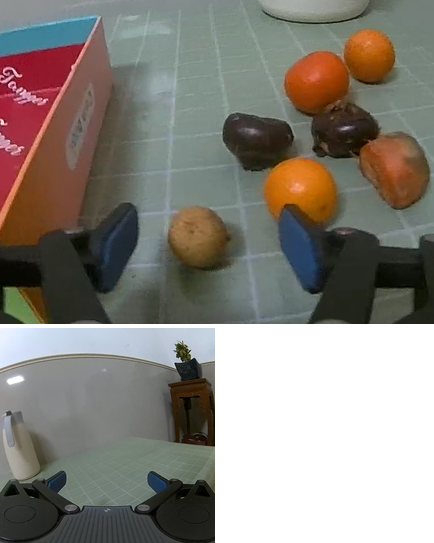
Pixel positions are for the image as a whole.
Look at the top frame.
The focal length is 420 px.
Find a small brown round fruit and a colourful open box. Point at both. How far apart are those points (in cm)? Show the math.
Small brown round fruit: pixel (197, 236), depth ~ 15.5 cm
Colourful open box: pixel (36, 177), depth ~ 14.9 cm
Gap in the image plane ~ 6.6 cm
Depth gap = 15.5 - 14.9 = 0.6 cm
Straight-line distance = sqrt(gap in the image plane**2 + depth gap**2) = sqrt(6.6**2 + 0.6**2) = 6.6 cm
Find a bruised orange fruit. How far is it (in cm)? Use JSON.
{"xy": [394, 168], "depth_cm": 17.1}
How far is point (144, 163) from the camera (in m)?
0.235
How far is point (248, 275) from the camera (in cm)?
15.8
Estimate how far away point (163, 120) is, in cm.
27.3
